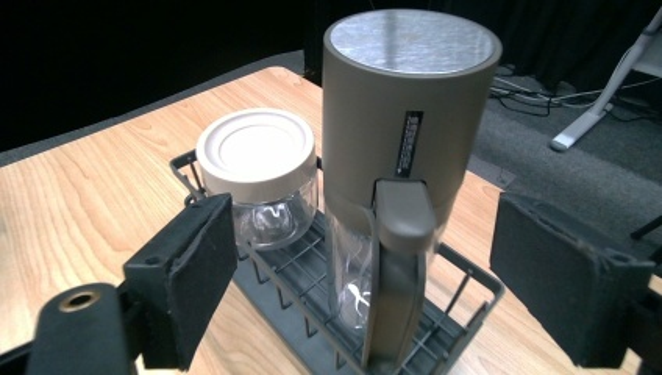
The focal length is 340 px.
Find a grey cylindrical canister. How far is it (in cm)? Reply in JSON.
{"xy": [412, 58], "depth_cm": 10.1}
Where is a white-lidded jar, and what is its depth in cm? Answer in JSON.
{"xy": [256, 157], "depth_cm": 22.6}
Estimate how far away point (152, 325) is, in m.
0.066
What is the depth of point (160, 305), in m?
0.064
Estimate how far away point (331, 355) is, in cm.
24.0
